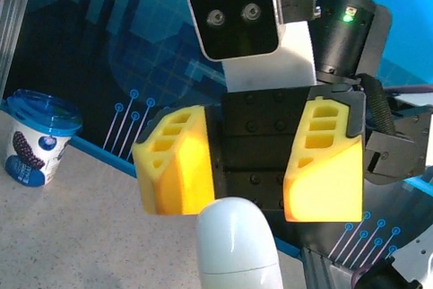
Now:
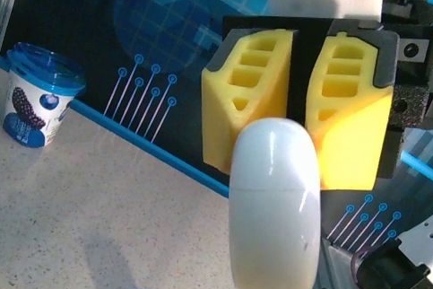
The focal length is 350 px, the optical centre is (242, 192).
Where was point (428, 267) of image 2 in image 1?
[420, 283]
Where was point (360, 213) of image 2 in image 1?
[359, 230]
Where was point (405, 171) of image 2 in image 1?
[400, 187]
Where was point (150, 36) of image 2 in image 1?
[143, 72]
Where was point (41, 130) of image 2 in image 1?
[41, 170]
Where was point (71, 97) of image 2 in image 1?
[68, 137]
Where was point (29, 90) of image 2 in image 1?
[28, 133]
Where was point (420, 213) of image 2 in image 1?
[417, 227]
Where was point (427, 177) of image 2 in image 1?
[422, 191]
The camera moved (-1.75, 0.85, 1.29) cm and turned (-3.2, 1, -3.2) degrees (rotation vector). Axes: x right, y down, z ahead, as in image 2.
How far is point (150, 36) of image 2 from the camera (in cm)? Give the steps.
Same point in image 1: (143, 72)
Lens distortion: small
With the camera's turn undone = (143, 72) rotated by (3.2, -1, 3.2) degrees = (142, 43)
Disparity in x = 142 - 150 = -8 px, too small to triangulate
Depth ≈ 64.9 cm
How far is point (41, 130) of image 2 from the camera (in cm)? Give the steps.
Same point in image 1: (41, 170)
Lens distortion: small
With the camera's turn undone = (41, 170) rotated by (3.2, -1, 3.2) degrees = (34, 138)
Disparity in y = 138 - 130 = 8 px, too small to triangulate
Depth ≈ 45.3 cm
